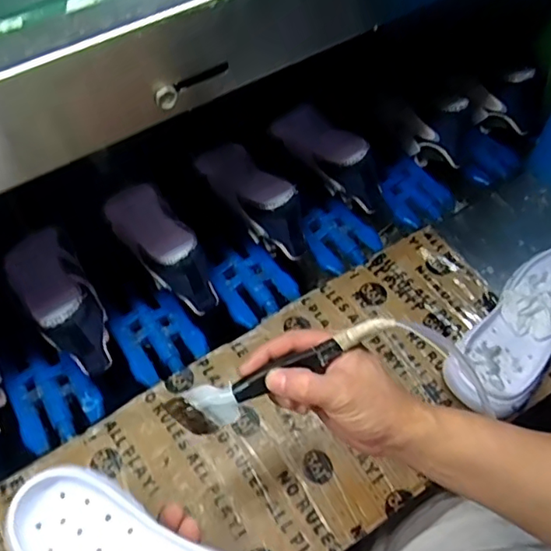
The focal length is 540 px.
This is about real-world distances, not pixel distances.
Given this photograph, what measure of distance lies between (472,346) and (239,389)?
0.318 m

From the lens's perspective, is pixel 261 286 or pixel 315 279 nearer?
pixel 261 286

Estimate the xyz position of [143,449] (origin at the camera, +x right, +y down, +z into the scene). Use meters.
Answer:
(-0.137, 0.181, 0.563)

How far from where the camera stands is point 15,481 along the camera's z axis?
1.810 ft

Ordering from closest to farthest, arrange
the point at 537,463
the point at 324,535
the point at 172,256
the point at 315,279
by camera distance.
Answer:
the point at 537,463, the point at 324,535, the point at 172,256, the point at 315,279

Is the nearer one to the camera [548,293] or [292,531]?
[292,531]

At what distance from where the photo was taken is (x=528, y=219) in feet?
2.483

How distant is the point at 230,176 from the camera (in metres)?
0.742

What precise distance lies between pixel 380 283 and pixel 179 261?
0.821ft

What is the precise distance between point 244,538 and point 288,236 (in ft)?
1.161

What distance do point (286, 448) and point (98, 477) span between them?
205mm

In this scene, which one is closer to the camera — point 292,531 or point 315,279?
point 292,531

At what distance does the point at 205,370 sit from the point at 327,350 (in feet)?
0.817

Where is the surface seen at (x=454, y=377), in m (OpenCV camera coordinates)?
(0.194, 0.110, 0.585)

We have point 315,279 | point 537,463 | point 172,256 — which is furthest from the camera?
point 315,279

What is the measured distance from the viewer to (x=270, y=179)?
73.3cm

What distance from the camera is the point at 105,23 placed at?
1.090 feet

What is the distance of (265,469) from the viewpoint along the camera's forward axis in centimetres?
55.1

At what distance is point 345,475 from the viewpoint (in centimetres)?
55.0

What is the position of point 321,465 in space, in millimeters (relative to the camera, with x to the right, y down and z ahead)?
(47, 195, 554)

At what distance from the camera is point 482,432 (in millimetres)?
395

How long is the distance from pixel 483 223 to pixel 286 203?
0.285 meters

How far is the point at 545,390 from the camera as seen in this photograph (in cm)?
60.1
